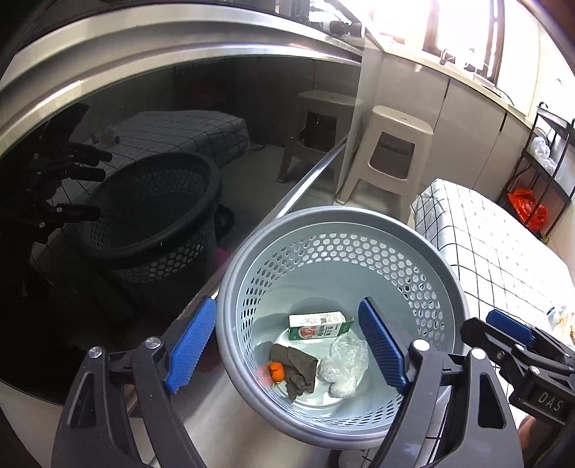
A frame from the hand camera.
Q: In this picture, how far from the camera is the spot at pixel <108, 229> in inches?
A: About 12 inches.
Q: What's the additional depth of the spot at pixel <291, 315> compared with the spot at pixel <237, 351> in inches?
A: About 10 inches.
Q: Any idea how far the spot at pixel <137, 123> is from the spot at pixel <339, 220> in inches?
A: About 34 inches.
Q: Which of the spot at pixel <339, 220> or the spot at pixel <137, 123> is the shorter distance from the camera?
A: The spot at pixel <339, 220>.
Q: Compute the depth of the spot at pixel <335, 141> in camera coordinates. Use inches.
A: About 25 inches.
Q: Compute the depth of the spot at pixel <270, 295> in camera coordinates. Use inches.
A: About 12 inches.
